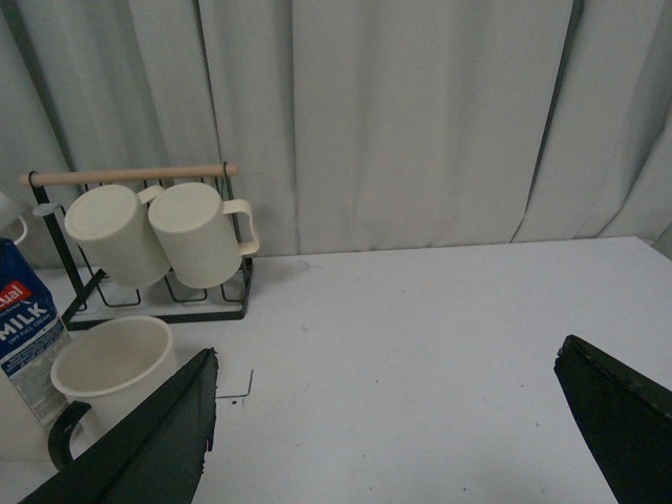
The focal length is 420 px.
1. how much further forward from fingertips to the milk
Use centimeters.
16.7 cm
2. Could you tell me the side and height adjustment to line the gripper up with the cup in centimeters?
22.0 cm left / 21.0 cm down
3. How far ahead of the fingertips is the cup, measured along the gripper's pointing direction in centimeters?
21.0 cm
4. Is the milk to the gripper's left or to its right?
left
